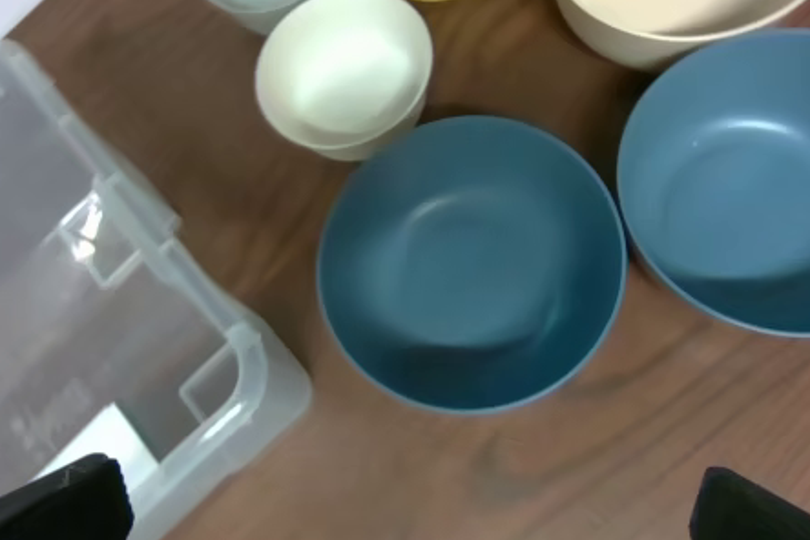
- the blue bowl @ (473, 252) observed depth (m): 0.385
- sideways offset of the blue bowl @ (473, 252) from fingertips (m): 0.045 right
